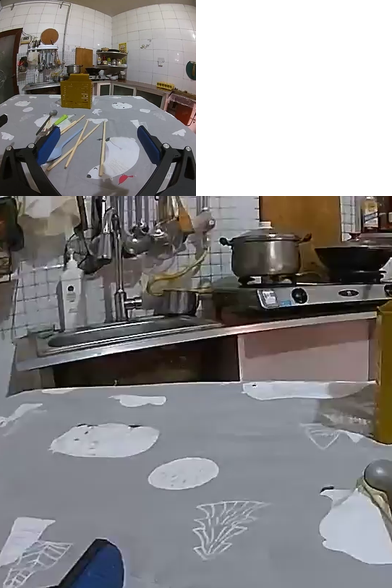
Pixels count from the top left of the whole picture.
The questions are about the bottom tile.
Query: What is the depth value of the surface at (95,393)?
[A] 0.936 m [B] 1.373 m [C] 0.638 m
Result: C
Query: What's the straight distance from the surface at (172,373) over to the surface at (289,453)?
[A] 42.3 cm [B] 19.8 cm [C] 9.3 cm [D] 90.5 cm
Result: D
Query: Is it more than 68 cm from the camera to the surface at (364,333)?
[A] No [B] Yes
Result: B
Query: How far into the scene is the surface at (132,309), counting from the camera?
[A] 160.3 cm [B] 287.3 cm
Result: A
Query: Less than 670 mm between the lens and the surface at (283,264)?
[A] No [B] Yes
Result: A
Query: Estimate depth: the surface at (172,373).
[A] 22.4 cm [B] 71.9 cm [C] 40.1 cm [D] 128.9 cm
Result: D
